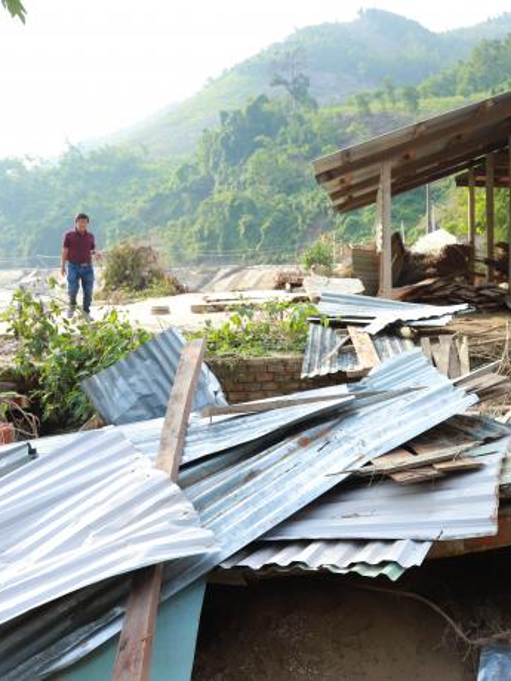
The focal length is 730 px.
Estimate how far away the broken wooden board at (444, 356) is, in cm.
678.9
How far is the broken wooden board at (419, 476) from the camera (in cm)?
351.4
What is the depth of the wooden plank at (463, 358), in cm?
695.3
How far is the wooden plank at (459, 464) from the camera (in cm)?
355.3
